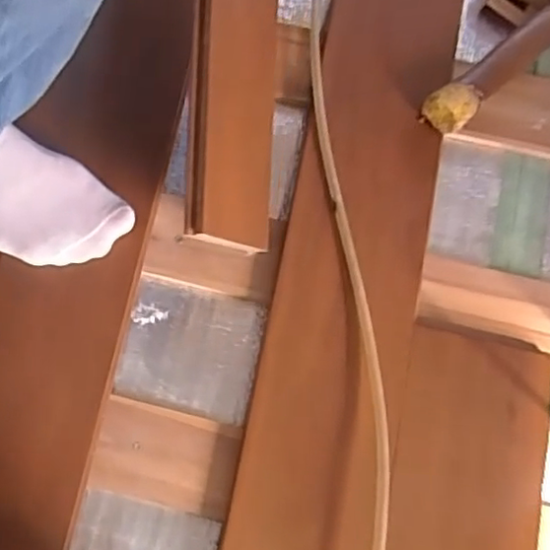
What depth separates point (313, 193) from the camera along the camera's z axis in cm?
58.4

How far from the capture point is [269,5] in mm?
550

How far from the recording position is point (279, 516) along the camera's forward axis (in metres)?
0.485

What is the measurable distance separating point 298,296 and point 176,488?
0.194 meters

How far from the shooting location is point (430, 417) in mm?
535

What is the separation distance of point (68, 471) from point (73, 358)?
0.320 ft

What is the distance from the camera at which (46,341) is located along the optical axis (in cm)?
50.6

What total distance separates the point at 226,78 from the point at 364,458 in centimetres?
31.4

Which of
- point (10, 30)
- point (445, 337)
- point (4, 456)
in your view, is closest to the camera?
point (10, 30)

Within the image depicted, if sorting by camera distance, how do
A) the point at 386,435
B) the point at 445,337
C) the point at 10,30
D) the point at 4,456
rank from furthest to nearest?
the point at 445,337
the point at 386,435
the point at 4,456
the point at 10,30

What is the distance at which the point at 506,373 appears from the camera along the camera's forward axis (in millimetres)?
563

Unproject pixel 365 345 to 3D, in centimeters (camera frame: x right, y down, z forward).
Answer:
(7.0, 6.2, 54.1)

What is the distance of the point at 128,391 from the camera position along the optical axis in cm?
51.0

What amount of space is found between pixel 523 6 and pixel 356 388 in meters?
0.434

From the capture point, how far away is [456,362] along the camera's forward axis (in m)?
0.561

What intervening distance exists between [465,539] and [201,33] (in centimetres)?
43.2

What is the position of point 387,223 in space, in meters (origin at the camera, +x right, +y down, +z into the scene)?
(0.091, -0.042, 0.582)

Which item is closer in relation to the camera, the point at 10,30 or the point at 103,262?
the point at 10,30

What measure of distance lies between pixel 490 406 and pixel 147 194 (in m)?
0.339

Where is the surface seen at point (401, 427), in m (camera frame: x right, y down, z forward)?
(0.098, 0.126, 0.524)

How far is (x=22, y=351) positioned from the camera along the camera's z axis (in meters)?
0.499

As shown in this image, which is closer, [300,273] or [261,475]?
[261,475]

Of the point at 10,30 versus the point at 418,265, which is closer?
the point at 10,30
